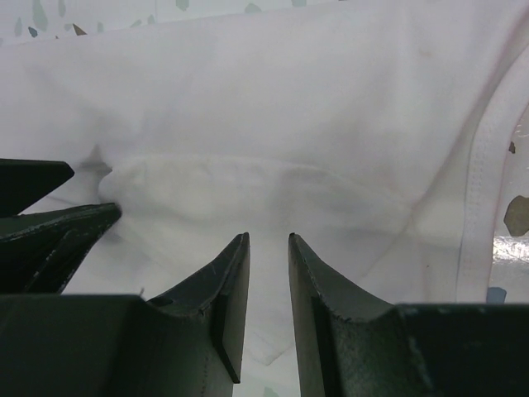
Operator: In the approach direction, what's the distance between the fingertips and the white cloth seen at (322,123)? (Unit: mm) Answer in JSON.
Robot: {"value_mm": 71}
Operator: For alignment with the white cloth, would you move the gripper left or right? Answer in JSON.
Robot: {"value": "right"}
